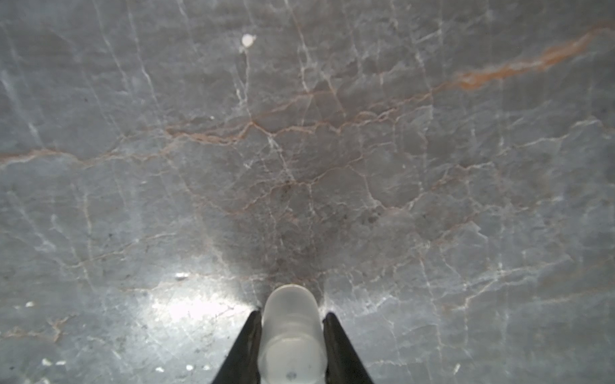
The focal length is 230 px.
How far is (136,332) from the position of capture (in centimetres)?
9.5

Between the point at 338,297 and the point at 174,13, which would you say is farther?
the point at 338,297

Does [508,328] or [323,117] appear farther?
[508,328]

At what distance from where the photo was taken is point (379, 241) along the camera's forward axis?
0.102m

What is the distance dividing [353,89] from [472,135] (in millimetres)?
54

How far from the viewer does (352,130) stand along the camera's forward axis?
89mm

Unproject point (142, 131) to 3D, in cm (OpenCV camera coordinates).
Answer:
(-6.0, -2.1, 7.9)

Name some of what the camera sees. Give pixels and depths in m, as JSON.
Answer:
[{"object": "small frosted translucent plastic cap", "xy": [291, 339], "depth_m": 0.075}]

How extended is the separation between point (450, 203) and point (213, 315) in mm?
114

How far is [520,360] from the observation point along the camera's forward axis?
129 millimetres

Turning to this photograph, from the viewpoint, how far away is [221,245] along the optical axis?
9.2cm

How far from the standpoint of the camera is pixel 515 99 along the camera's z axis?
0.096 m

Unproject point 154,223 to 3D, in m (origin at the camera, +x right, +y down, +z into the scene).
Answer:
(-0.061, 0.012, 0.086)

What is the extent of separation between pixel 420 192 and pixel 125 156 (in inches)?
4.64

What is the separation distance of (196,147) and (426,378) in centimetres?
15.6

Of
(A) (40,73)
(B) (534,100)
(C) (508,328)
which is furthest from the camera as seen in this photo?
(C) (508,328)

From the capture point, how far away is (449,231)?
105mm

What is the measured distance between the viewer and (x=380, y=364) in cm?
11.7
